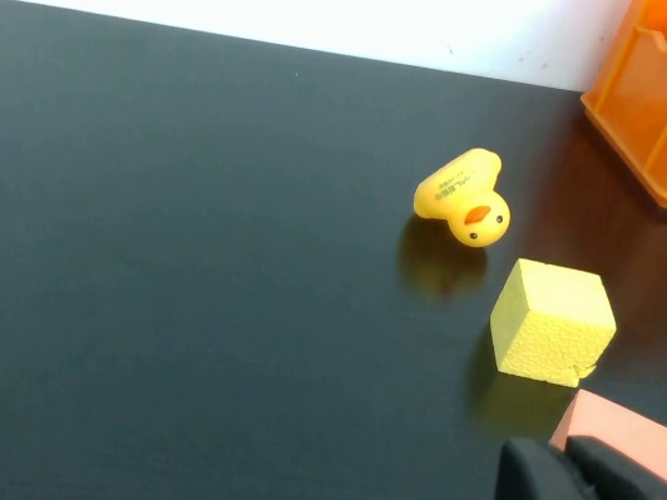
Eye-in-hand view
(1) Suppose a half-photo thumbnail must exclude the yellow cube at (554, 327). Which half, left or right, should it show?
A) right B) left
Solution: B
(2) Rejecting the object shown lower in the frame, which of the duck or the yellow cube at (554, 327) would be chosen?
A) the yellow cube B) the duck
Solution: B
